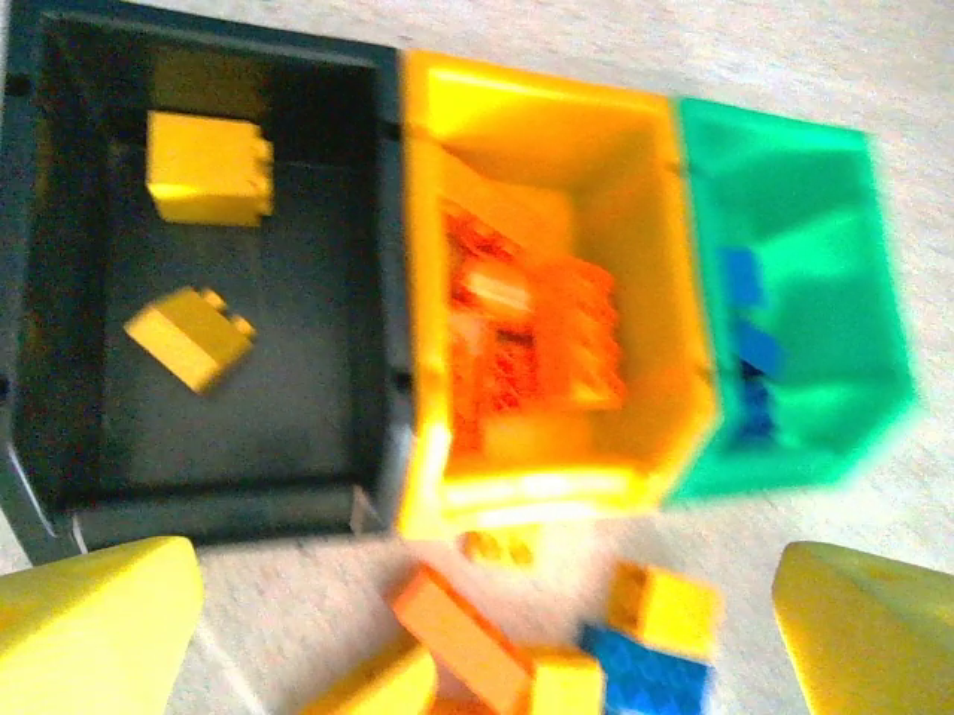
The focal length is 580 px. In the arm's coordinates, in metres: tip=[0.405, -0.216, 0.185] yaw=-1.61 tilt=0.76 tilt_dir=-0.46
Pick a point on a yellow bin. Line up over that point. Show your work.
Yellow bin: pixel (537, 492)
Going straight down, the gripper lands at: (358, 517)
Error right in the picture ≈ 0.073 m
Error up in the picture ≈ 0.009 m
Picture right, in the arm's axes = (cos(yaw), sin(yaw)) = (cos(-1.61), sin(-1.61)) = (-0.039, -0.999)
Picture up, in the arm's axes = (-sin(yaw), cos(yaw)) = (0.999, -0.039)
Move = error right · picture right + error up · picture up = 0.073 · (-0.039, -0.999) + 0.009 · (0.999, -0.039) = (0.006, -0.073) m
New position = tip + move = (0.405, -0.216) + (0.006, -0.073) = (0.411, -0.289) m
Length of the move = √(0.006² + (-0.073)²) = 0.073 m
Lined up to begin with (within 0.02 m)? 0.073 ≥ 0.02, so no
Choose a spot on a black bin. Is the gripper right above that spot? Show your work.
Black bin: pixel (209, 514)
Going straight down, the gripper lands at: (358, 517)
Error right in the picture ≈ -0.051 m
Error up in the picture ≈ 0.001 m
Picture right, in the arm's axes = (cos(yaw), sin(yaw)) = (cos(-1.61), sin(-1.61)) = (-0.039, -0.999)
Picture up, in the arm's axes = (-sin(yaw), cos(yaw)) = (0.999, -0.039)
Move = error right · picture right + error up · picture up = -0.051 · (-0.039, -0.999) + 0.001 · (0.999, -0.039) = (0.003, 0.051) m
New position = tip + move = (0.405, -0.216) + (0.003, 0.051) = (0.408, -0.165) m
Length of the move = √(0.003² + 0.051²) = 0.051 m
Lined up (within 0.02 m)? 0.051 ≥ 0.02, so no
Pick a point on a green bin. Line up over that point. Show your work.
Green bin: pixel (811, 447)
Going straight down, the gripper lands at: (358, 517)
Error right in the picture ≈ 0.228 m
Error up in the picture ≈ 0.031 m
Picture right, in the arm's axes = (cos(yaw), sin(yaw)) = (cos(-1.61), sin(-1.61)) = (-0.039, -0.999)
Picture up, in the arm's axes = (-sin(yaw), cos(yaw)) = (0.999, -0.039)
Move = error right · picture right + error up · picture up = 0.228 · (-0.039, -0.999) + 0.031 · (0.999, -0.039) = (0.022, -0.229) m
New position = tip + move = (0.405, -0.216) + (0.022, -0.229) = (0.427, -0.445) m
Length of the move = √(0.022² + (-0.229)²) = 0.230 m
Lined up to begin with (within 0.02 m)? 0.230 ≥ 0.02, so no
